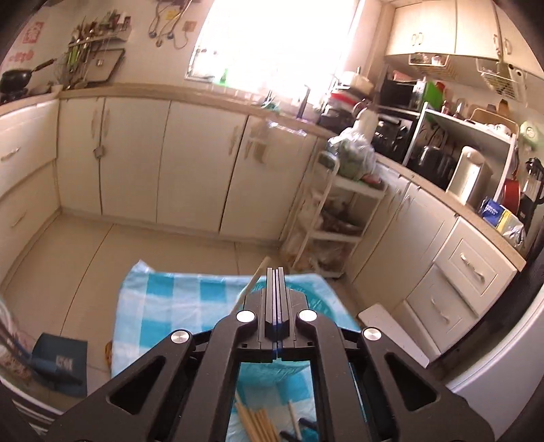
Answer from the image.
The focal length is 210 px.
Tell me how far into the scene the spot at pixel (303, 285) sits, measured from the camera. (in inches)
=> 19.5 in
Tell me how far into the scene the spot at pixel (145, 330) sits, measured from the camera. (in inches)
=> 10.7 in
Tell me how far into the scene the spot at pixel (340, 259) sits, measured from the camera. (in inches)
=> 46.2 in
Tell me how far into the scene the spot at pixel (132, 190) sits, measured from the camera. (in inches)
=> 35.8 in
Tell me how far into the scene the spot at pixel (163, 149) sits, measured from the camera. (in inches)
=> 33.4 in
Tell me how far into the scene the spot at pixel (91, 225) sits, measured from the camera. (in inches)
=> 35.5 in
